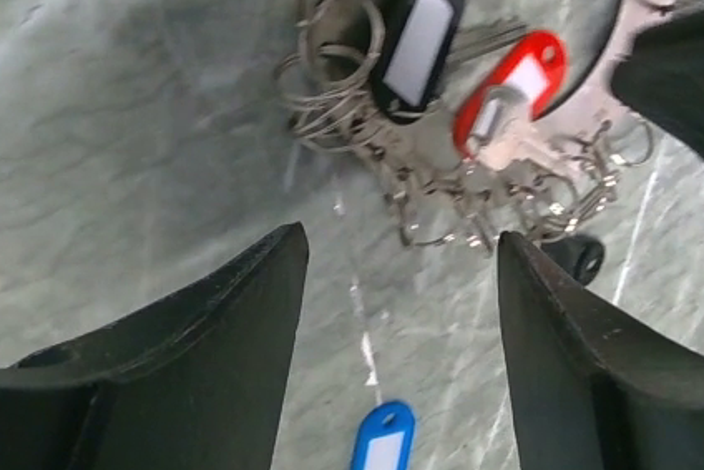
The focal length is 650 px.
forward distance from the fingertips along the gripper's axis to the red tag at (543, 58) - 7.5 cm.
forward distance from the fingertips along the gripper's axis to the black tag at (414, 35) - 4.9 cm.
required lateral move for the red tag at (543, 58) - Right.
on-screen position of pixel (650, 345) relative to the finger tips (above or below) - Below.
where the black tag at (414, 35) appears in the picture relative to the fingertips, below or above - Above.
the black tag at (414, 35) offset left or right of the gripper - Right by 0.3 cm.
